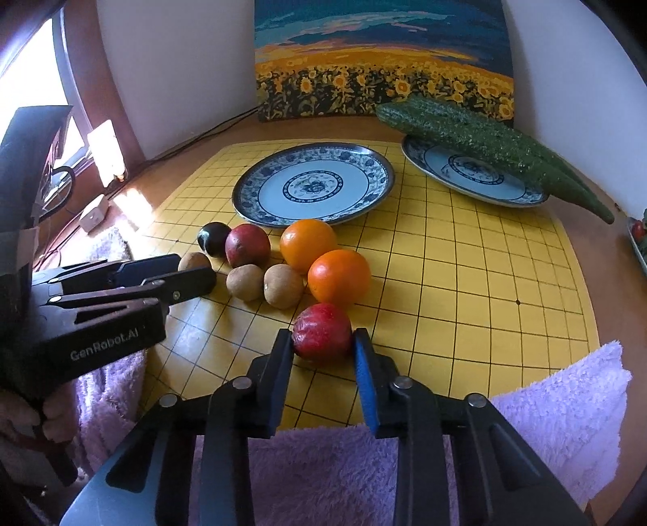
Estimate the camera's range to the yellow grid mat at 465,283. ~0.143 meters.
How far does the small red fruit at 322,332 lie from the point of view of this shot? ~0.103 meters.
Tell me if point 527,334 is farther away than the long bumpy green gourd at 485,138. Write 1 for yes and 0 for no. 0
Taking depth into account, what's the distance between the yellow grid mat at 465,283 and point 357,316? ~0.074 meters.
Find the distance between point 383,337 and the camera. ~0.129 meters.
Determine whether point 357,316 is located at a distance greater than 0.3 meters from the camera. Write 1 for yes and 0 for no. 0
